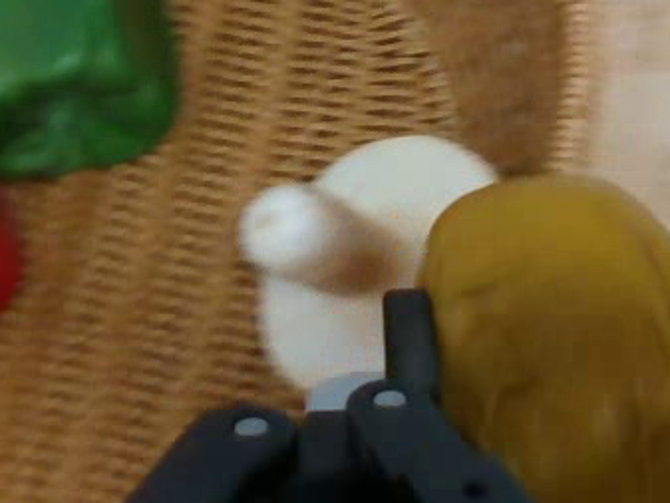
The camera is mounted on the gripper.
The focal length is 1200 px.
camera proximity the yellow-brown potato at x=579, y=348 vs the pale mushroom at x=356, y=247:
The yellow-brown potato.
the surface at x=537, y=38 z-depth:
32.8 cm.
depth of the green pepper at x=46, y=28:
33.9 cm.
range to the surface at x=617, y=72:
36.8 cm.
